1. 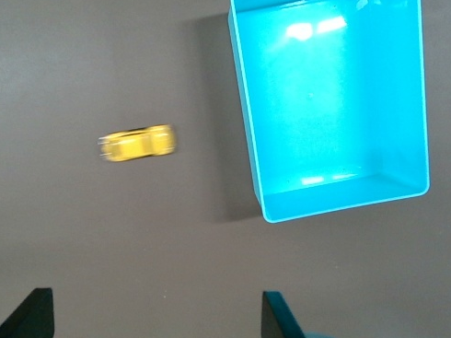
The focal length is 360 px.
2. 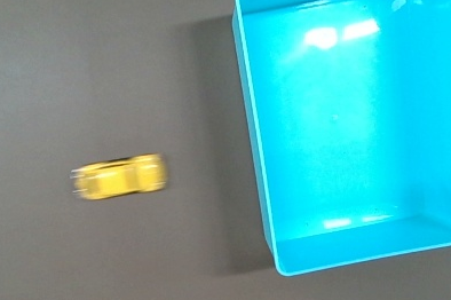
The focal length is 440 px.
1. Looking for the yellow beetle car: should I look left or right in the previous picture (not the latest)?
Left
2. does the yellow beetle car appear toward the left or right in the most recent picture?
Left
